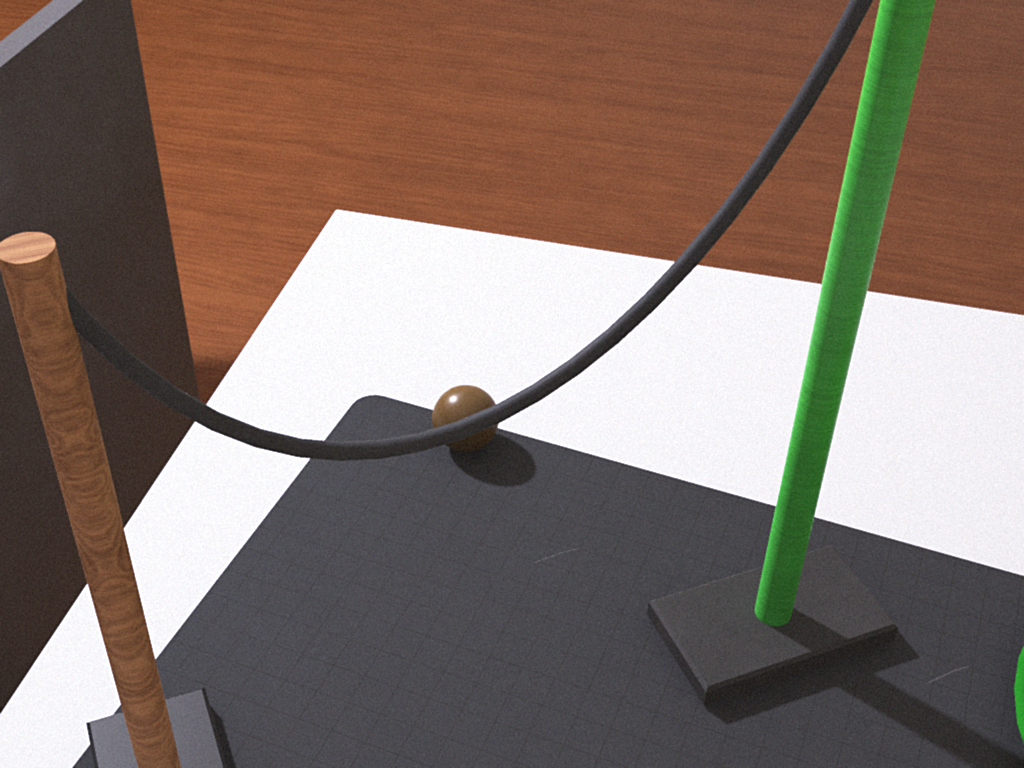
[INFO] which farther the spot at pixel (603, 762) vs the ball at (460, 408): the ball at (460, 408)
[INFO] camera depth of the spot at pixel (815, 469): 64.4 cm
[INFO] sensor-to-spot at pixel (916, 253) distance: 218.3 cm
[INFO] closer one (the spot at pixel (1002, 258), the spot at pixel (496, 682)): the spot at pixel (496, 682)
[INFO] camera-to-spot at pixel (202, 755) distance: 64.8 cm
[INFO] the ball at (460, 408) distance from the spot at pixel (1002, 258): 161.5 cm
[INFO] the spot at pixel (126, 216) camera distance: 105.8 cm
